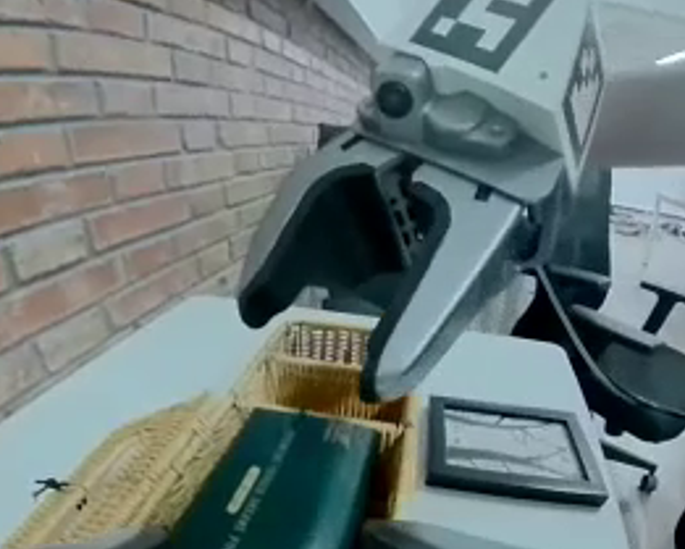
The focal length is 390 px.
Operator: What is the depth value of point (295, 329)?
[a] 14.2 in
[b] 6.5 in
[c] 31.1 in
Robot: a
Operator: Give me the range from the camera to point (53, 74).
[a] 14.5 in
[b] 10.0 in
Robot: a
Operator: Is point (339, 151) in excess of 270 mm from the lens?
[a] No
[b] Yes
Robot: a
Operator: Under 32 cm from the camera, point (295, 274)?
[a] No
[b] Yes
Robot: b
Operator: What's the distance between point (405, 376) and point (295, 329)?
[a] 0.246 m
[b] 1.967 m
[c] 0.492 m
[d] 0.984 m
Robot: a
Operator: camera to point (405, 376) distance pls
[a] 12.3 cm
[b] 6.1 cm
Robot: a
